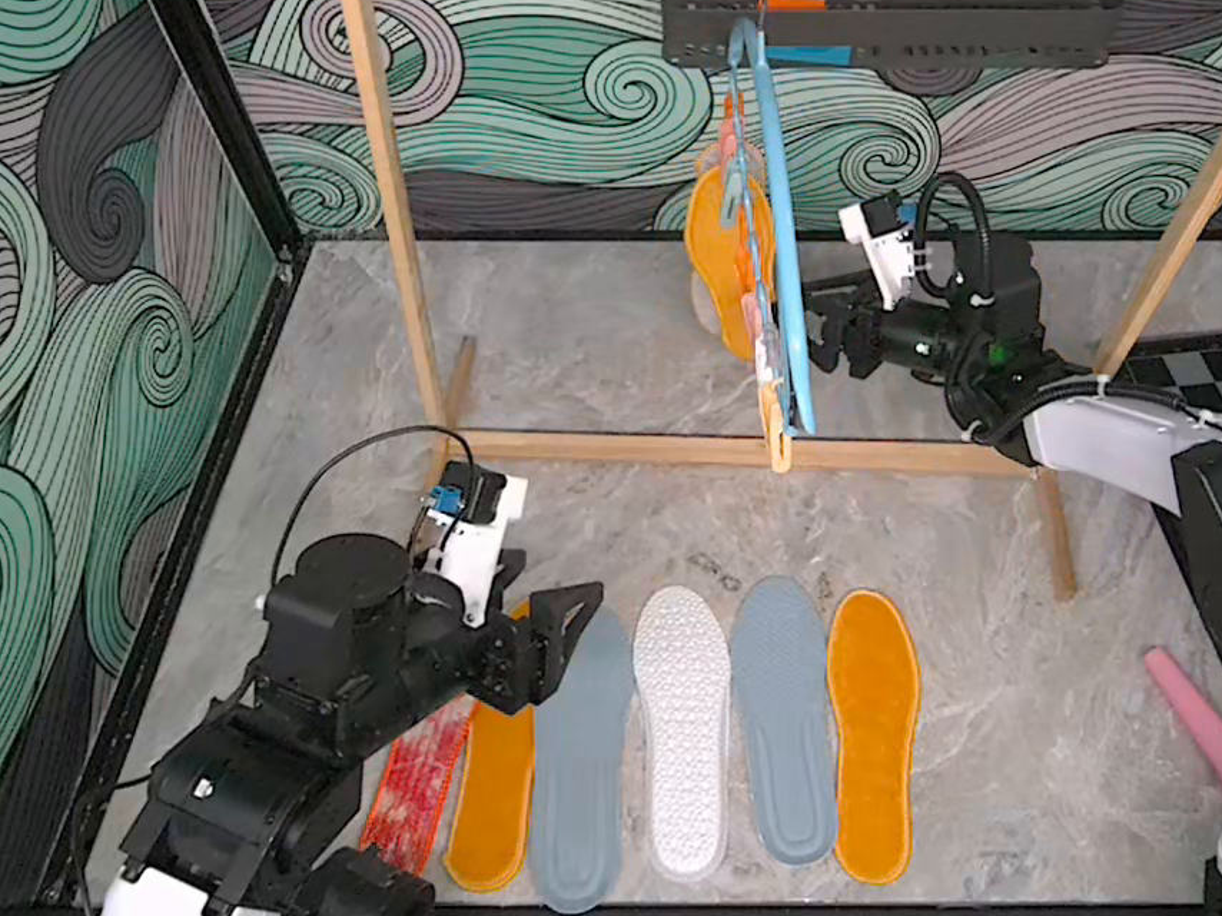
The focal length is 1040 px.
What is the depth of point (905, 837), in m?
0.821
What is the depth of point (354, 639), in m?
0.528
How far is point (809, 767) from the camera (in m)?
0.843
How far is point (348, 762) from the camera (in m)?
0.520
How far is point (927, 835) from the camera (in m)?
0.823
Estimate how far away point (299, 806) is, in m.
0.490
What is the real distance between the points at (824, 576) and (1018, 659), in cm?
18.3
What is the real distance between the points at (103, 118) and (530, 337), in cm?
44.9
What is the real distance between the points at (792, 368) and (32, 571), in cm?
66.7
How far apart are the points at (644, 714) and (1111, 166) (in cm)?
79.8
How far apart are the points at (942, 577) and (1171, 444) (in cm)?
39.7
